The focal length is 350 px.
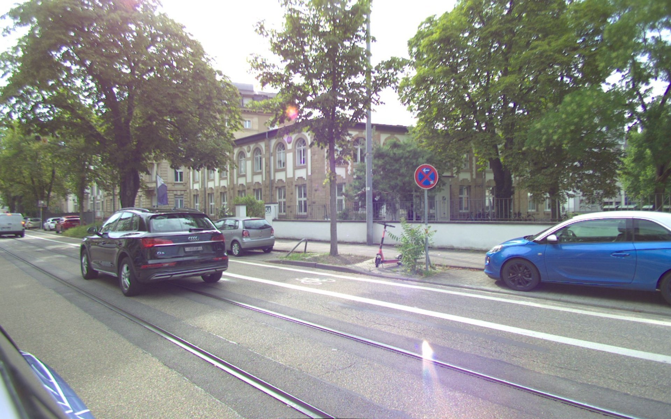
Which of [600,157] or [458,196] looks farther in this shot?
[458,196]

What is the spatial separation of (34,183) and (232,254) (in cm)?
5207

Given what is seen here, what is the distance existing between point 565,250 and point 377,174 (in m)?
14.0

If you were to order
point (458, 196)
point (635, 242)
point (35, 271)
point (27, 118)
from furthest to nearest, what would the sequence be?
point (458, 196) → point (27, 118) → point (35, 271) → point (635, 242)

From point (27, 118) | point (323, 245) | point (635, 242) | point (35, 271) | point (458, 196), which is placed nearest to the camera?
point (635, 242)

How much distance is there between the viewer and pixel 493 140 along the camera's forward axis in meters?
18.8

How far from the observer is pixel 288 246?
15.5 metres

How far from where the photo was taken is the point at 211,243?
572 cm

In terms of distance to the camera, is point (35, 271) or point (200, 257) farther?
point (35, 271)

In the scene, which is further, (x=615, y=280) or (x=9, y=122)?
(x=9, y=122)

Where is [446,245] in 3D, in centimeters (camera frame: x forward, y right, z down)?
(1257, 417, 130)

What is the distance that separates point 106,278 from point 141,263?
2207 millimetres

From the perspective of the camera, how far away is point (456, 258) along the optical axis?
10.4 metres

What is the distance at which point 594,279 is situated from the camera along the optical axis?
593cm

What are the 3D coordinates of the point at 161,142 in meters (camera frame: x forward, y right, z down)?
(19.35, -9.35, -3.52)

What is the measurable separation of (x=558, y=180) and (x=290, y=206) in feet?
58.0

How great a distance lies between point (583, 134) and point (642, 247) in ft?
35.9

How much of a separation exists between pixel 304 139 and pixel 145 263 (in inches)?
837

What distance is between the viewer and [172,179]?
153ft

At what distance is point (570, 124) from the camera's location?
14868 mm

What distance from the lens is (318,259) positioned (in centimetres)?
1056

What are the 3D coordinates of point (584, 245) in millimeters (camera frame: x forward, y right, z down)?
(6044, 4407, 627)

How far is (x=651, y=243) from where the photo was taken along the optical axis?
18.2 feet
